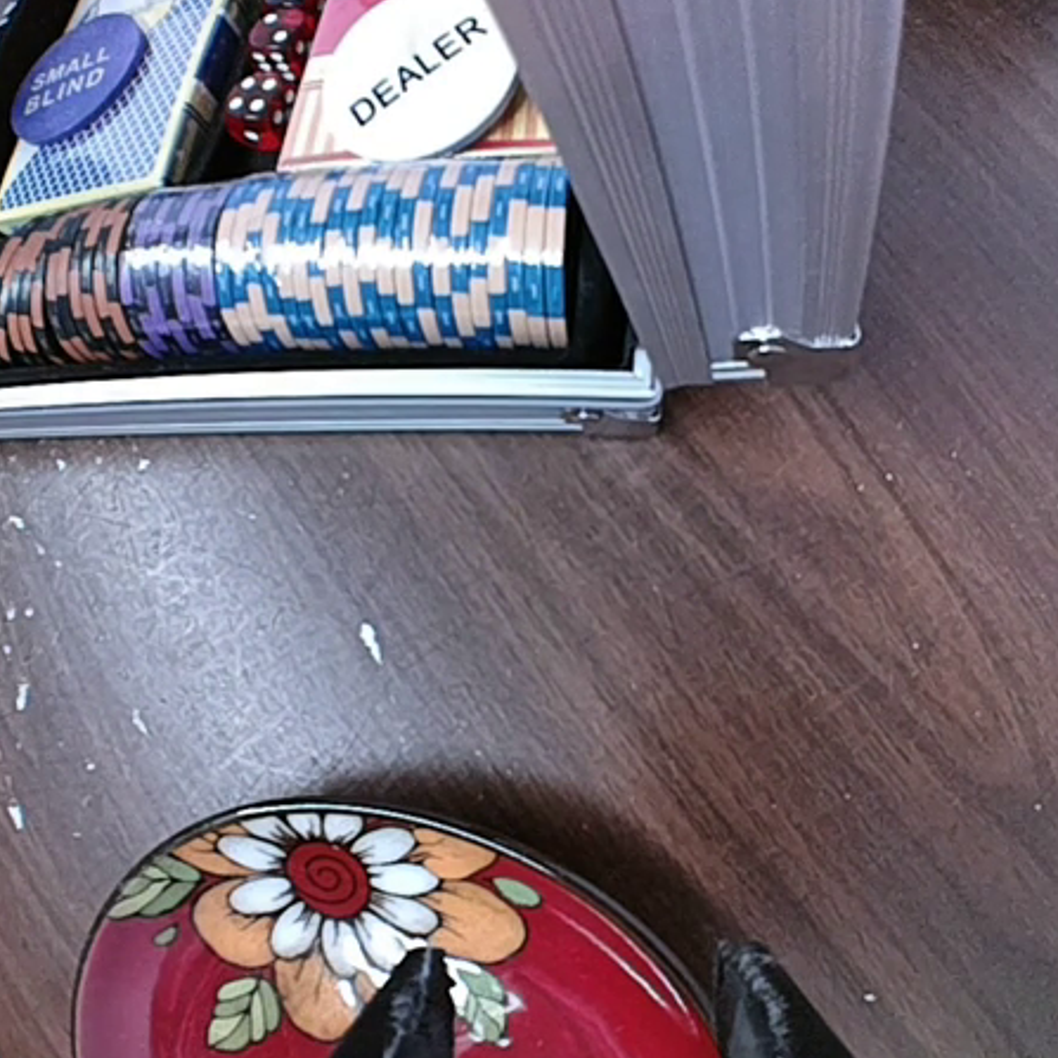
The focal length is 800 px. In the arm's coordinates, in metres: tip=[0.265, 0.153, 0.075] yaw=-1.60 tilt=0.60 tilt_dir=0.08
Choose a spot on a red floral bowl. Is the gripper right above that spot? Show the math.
Red floral bowl: pixel (242, 947)
Going straight down, the gripper lands at: (604, 893)
Error right in the image ≈ -0.081 m
Error up in the image ≈ -0.020 m
Image right, in the arm's axes = (cos(yaw), sin(yaw)) = (cos(-1.60), sin(-1.60)) = (-0.029, -1.000)
Image up, in the arm's axes = (-sin(yaw), cos(yaw)) = (1.000, -0.029)
Move = error right × image right + error up × image up = -0.081 × (-0.029, -1.000) + (-0.020) × (1.000, -0.029) = (-0.018, 0.082) m
New position = tip + move = (0.265, 0.153) + (-0.018, 0.082) = (0.247, 0.235) m
Distance to move = √((-0.018)² + 0.082²) = 0.084 m
Lined up (within 0.02 m)? 0.084 ≥ 0.02, so no
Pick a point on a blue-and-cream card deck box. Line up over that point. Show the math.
Blue-and-cream card deck box: pixel (143, 145)
Going straight down, the gripper lands at: (604, 893)
Error right in the image ≈ -0.111 m
Error up in the image ≈ 0.170 m
Image right, in the arm's axes = (cos(yaw), sin(yaw)) = (cos(-1.60), sin(-1.60)) = (-0.029, -1.000)
Image up, in the arm's axes = (-sin(yaw), cos(yaw)) = (1.000, -0.029)
Move = error right × image right + error up × image up = -0.111 × (-0.029, -1.000) + 0.170 × (1.000, -0.029) = (0.173, 0.106) m
New position = tip + move = (0.265, 0.153) + (0.173, 0.106) = (0.438, 0.259) m
Distance to move = √(0.173² + 0.106²) = 0.203 m
Lined up to begin with (within 0.02 m)? 0.203 ≥ 0.02, so no
